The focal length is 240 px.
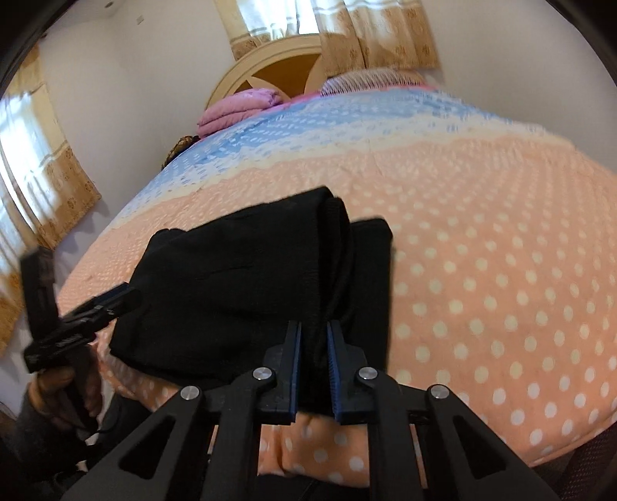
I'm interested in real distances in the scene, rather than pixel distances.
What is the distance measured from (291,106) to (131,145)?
1.541 metres

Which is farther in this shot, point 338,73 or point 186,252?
point 338,73

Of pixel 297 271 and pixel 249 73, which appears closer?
pixel 297 271

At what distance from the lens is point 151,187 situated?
83.3 cm

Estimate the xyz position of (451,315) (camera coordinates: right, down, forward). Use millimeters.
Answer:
(89, 32, 129)

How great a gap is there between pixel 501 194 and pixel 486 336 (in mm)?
145

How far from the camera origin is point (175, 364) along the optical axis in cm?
15.6

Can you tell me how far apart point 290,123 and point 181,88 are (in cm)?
167.2

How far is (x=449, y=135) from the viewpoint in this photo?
33.4 cm

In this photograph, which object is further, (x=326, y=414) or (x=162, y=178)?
(x=162, y=178)

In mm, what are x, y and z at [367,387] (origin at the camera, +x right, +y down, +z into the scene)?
(19, 40, 69)

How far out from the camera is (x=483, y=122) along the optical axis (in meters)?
0.346

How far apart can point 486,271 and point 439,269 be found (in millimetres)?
36

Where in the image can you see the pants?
(231,278)

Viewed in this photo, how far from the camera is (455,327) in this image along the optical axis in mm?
124

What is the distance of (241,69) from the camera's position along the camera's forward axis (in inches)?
51.98

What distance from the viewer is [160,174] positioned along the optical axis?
99.8 cm

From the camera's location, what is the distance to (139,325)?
0.607 feet

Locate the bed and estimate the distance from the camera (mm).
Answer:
(501, 270), 125 mm
